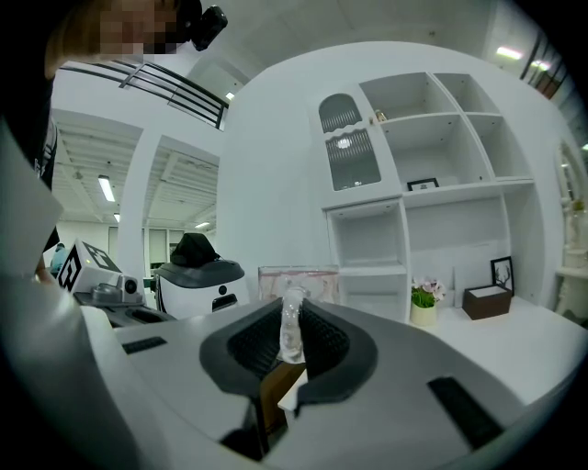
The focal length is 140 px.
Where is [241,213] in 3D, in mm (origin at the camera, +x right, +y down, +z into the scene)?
(-504, -178, 1239)

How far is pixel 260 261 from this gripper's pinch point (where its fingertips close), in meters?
1.01

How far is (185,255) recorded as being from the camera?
624 millimetres

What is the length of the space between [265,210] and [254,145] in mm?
732

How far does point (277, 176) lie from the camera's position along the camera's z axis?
102.5 centimetres

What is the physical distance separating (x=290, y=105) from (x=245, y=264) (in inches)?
59.50

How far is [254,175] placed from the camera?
3.833 feet

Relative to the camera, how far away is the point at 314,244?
2.725 feet

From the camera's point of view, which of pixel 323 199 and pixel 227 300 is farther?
pixel 227 300

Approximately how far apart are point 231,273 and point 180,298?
0.32 metres

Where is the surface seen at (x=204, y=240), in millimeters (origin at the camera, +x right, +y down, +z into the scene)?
(-500, 47, 685)

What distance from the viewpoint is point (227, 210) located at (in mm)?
1377

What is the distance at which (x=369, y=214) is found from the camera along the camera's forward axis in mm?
587

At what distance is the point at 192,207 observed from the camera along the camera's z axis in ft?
11.64

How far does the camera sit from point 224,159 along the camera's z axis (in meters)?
1.53

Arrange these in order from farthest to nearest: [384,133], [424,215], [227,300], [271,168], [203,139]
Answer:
[203,139]
[271,168]
[227,300]
[424,215]
[384,133]

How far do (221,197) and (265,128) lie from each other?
889 mm

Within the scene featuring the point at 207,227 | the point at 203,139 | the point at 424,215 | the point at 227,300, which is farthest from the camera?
the point at 207,227

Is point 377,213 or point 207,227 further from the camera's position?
point 207,227

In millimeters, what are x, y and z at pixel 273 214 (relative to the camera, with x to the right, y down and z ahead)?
(-163, -135, 1022)

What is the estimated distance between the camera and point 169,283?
550 mm

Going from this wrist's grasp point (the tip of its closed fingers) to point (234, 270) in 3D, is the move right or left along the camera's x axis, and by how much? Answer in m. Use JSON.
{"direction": "left", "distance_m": 0.375}

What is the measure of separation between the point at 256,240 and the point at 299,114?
43.69 inches

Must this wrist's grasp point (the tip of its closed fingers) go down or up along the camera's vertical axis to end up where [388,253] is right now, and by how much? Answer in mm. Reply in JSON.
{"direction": "down", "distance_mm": 51}

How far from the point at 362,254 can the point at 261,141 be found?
4.201 ft

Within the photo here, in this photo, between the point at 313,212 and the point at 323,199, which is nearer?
the point at 323,199

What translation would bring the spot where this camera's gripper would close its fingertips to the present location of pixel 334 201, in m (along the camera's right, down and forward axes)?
(0.158, -0.171, 0.404)
